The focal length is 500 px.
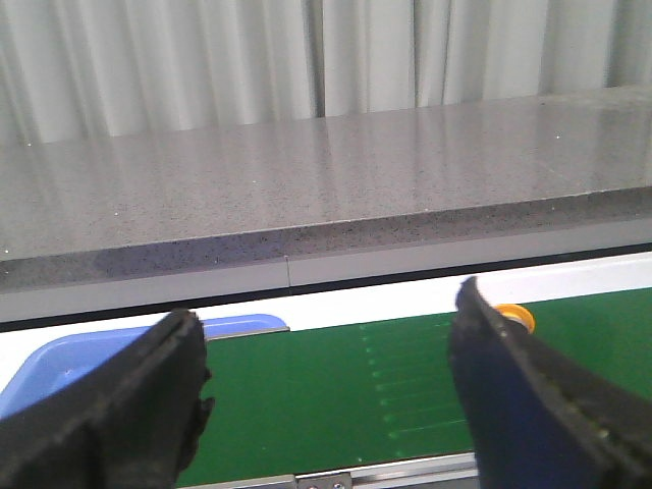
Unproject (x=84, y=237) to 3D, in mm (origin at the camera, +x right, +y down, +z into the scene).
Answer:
(-301, 20, 624)

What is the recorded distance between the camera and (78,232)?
0.639 m

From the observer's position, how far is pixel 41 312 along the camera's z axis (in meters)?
0.620

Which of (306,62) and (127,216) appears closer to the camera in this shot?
(127,216)

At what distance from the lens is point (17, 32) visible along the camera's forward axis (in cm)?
103.6

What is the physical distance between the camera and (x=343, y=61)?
1178mm

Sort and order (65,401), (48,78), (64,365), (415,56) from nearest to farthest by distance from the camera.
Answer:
1. (65,401)
2. (64,365)
3. (48,78)
4. (415,56)

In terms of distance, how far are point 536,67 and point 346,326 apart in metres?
1.016

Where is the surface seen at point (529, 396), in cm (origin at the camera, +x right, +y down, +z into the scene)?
(3.3, 2.9, 8.2)

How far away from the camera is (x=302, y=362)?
411 mm

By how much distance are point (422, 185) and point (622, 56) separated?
2.882ft

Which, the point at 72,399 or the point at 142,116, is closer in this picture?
the point at 72,399

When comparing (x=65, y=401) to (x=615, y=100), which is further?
(x=615, y=100)

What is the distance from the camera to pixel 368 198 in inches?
26.77

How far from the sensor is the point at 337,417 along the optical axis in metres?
0.353

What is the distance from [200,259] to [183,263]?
0.066ft

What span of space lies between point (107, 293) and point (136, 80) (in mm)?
671

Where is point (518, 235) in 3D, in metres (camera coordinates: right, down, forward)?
(0.243, 0.018, 0.638)

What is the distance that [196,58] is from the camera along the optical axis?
112.4 centimetres

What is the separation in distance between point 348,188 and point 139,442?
2.110 feet

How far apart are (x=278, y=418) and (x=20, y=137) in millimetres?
1088

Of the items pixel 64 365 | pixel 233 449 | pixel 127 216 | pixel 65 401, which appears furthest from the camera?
pixel 127 216

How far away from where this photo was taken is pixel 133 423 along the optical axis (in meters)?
0.085
